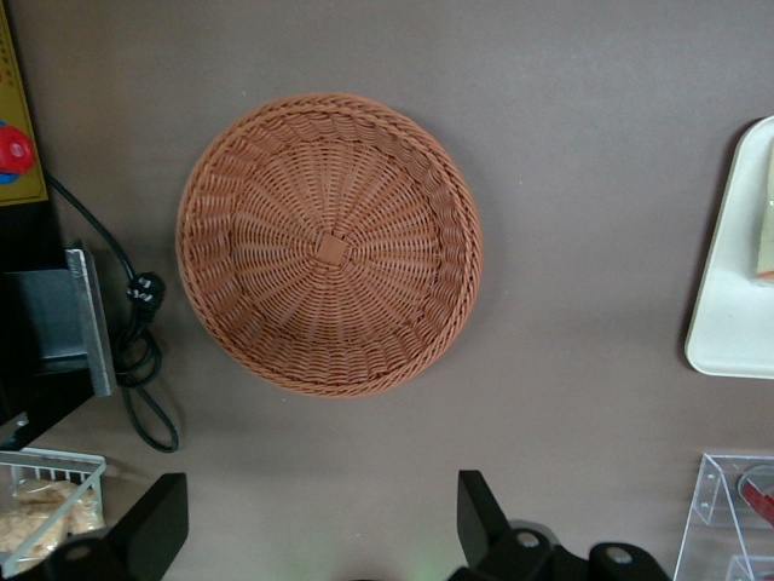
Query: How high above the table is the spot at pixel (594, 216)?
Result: 0.0 cm
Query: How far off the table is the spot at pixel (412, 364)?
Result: 5.0 cm
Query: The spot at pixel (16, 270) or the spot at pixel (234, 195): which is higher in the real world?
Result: the spot at pixel (16, 270)
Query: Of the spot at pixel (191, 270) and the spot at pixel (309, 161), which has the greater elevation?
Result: the spot at pixel (191, 270)
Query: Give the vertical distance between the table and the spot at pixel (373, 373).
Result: 4.4 cm
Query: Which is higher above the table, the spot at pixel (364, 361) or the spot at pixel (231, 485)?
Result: the spot at pixel (364, 361)
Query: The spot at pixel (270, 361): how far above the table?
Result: 5.2 cm
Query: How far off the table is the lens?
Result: 48.3 cm
